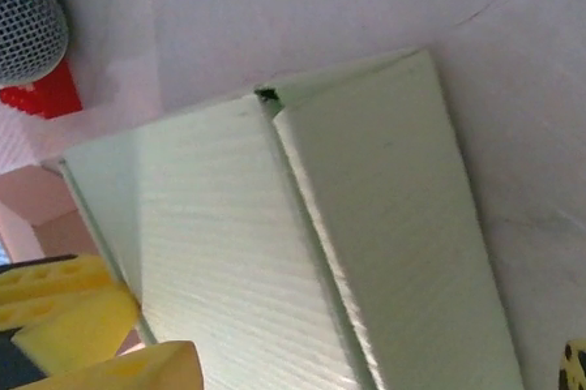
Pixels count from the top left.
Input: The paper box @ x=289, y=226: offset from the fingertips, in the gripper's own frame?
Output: Left by 0.016 m, up by 0.023 m, forward by 0.011 m.
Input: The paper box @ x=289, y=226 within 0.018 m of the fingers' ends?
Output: No.
